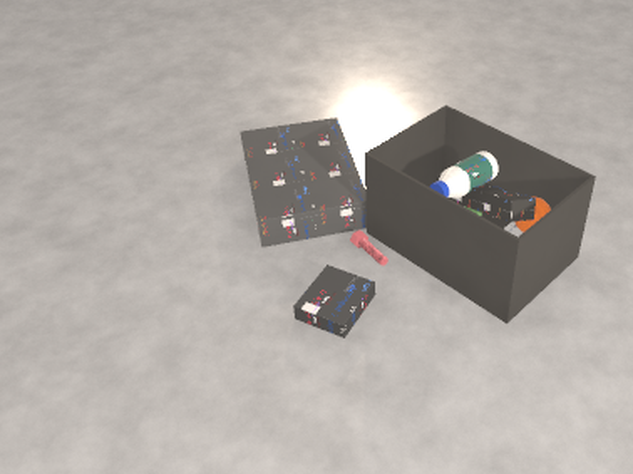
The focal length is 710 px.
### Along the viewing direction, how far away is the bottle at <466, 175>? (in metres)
1.087

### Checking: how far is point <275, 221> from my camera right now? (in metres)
1.197

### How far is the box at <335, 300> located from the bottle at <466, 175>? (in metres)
0.278

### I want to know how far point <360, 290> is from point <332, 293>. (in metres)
0.043

